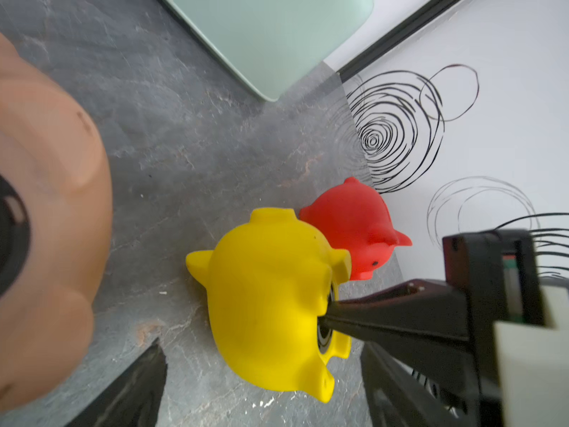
The image puts the spot at (108, 122) at a depth of seventeen centimetres.
The distance between the lens and the spot at (1, 96) is five centimetres.
The camera sees the spot at (479, 309) at a depth of twelve centimetres.
Between the spot at (1, 96) and the spot at (108, 122), the distance is fourteen centimetres.
From where the picture was taken, the spot at (488, 22) is about fifty-eight centimetres away.
The z-distance from the camera to the spot at (149, 391) is eight centimetres.
Of the spot at (414, 153) and the spot at (543, 200), the camera is farther from the spot at (414, 153).
As the crow flies, the spot at (479, 309) to the spot at (414, 153) is sixty-four centimetres.
